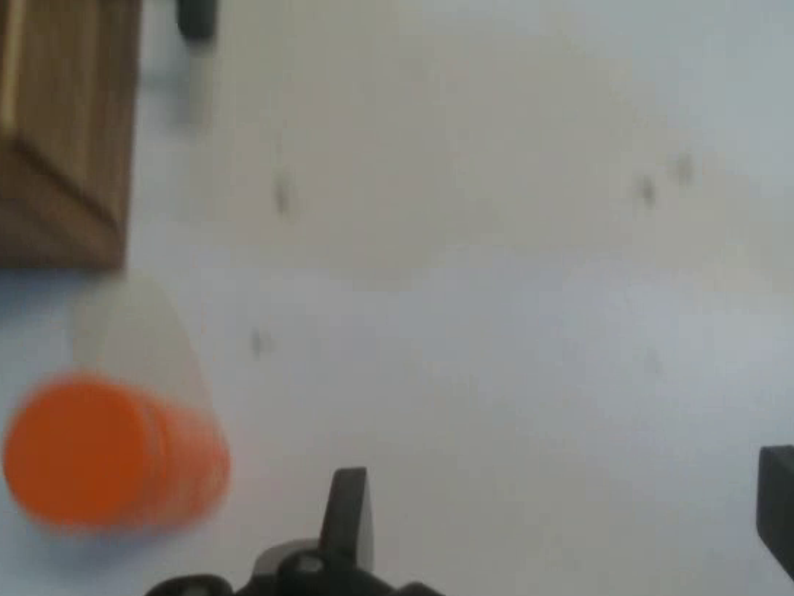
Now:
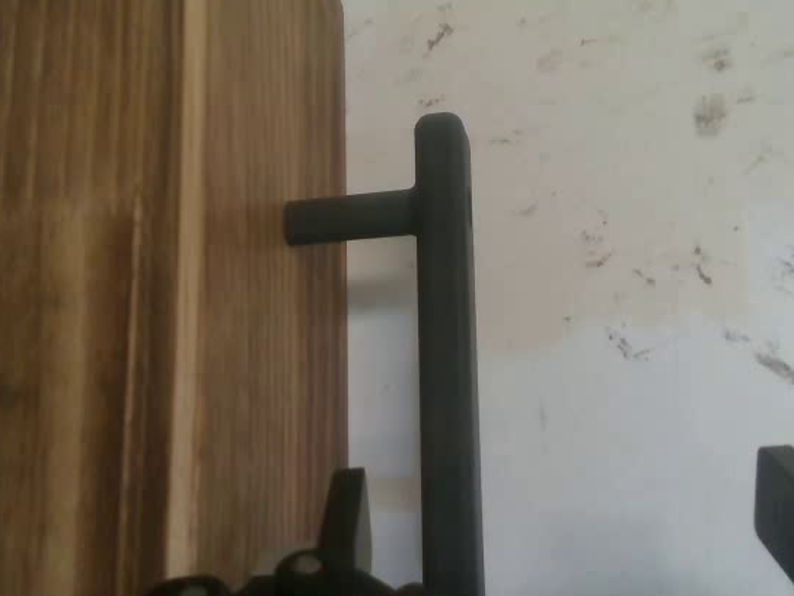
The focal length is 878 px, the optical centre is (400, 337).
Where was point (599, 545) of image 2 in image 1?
[307, 14]
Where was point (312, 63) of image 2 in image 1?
out of view
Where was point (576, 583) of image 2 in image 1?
[290, 35]
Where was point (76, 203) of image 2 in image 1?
out of view
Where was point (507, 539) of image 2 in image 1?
[250, 11]
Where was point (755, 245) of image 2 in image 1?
out of view
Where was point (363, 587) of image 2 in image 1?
on the gripper
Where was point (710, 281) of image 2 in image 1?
out of view
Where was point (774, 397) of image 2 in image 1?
out of view
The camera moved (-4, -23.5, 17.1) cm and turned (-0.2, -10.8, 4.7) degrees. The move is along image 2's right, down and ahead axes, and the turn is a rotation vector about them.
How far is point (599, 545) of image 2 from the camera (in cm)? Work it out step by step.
Same point in image 1: (307, 14)
Lens distortion: small
Without the rotation = (307, 14) rotated by (0.2, 10.8, -4.7) degrees = (447, 14)
Parallax in y = 14 − 545 = -531 px
Pixels from centre = 14 − 337 = -323 px
Depth = (focal length × move down − pixels from centre × move ahead) / parallax = (878 × (-23.5) − (-323) × 17.1) / (-531) = (-20633 − (-5523.3)) / (-531) = -15109.7 / (-531) = 28.5 cm
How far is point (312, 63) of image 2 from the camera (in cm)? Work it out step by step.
Same point in image 1: out of view, so can't triangulate
Depth by eye ≈ 30.3 cm
